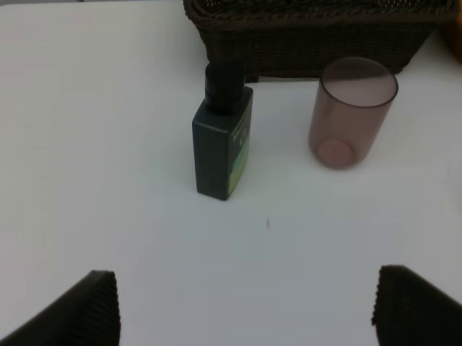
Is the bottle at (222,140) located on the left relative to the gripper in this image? Yes
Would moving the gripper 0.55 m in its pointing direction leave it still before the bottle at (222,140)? No
